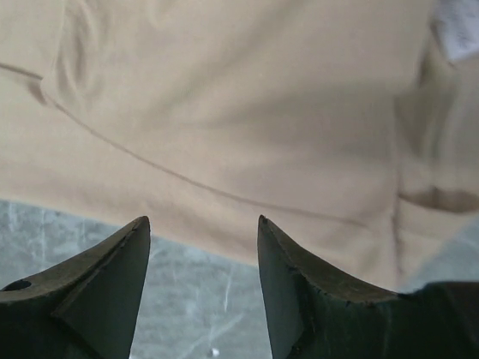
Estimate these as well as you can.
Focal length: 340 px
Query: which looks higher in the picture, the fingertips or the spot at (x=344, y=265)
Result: The fingertips
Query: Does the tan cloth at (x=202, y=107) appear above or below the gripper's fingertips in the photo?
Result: Above
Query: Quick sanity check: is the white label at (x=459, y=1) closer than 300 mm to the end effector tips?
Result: Yes
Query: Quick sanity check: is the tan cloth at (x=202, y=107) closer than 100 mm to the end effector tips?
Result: Yes
